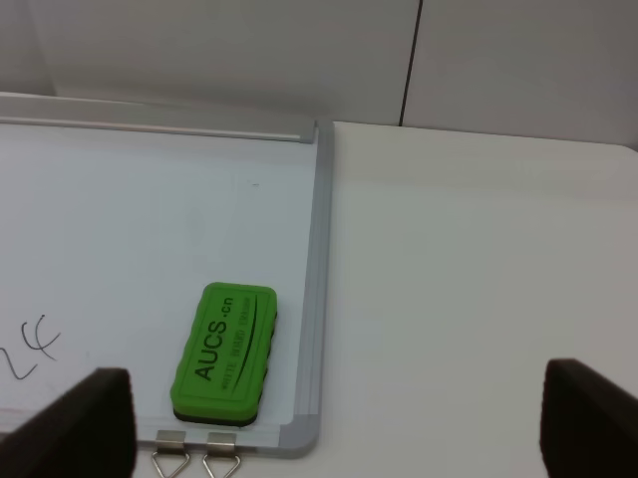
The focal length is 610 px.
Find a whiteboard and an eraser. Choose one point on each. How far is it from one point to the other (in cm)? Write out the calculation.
Whiteboard: at (151, 199), depth ≈ 54.8 cm
Eraser: at (226, 351), depth ≈ 42.1 cm
Difference in the image plane ≈ 14.3 cm
Depth difference = 54.8 − 42.1 = 12.7 cm
Straight-line distance = √(difference in the image plane² + depth difference²) = √(14.3² + 12.7²) = 19.1 cm
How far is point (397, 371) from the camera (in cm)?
43.6
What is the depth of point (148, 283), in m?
0.484
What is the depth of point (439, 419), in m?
0.412
